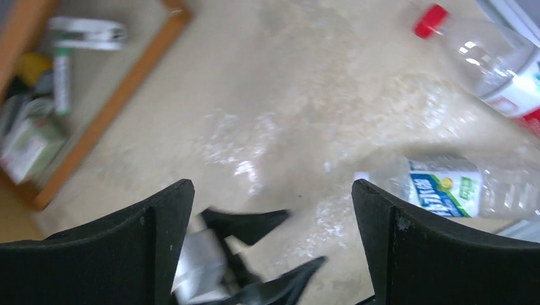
- the blue label sideways distance from gripper: 18.2 centimeters right
- the bottle seen at (491,56) offset from gripper (L/R): 22.0 centimeters right
- end effector approach offset of the bottle seen at (491,56): 16.8 centimeters
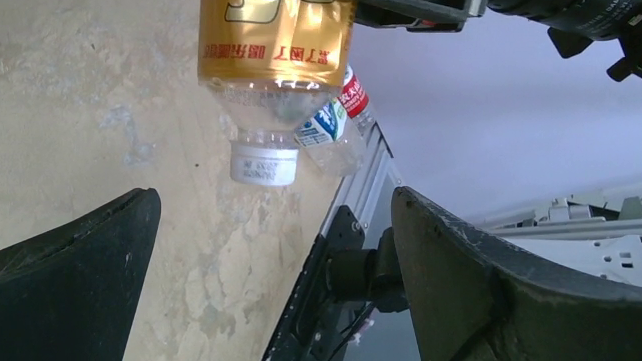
- the bottle seen at (328,136) sideways distance from gripper: 4.9 centimeters right
- end effector approach offset of the bottle seen at (328,136): 26.5 centimeters
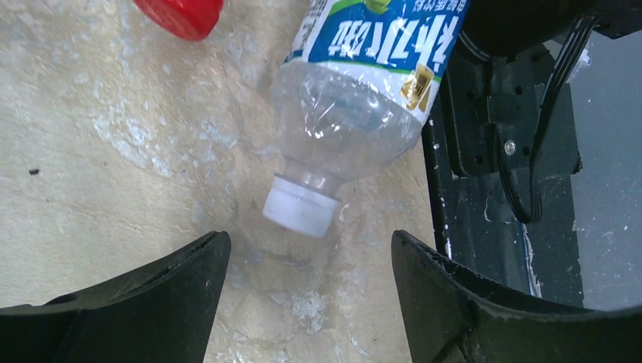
- the bottle seen at (355,86) sideways distance from gripper: 1.8 centimeters right
- end effector approach offset of the bottle seen at (355,86): 2.4 centimeters
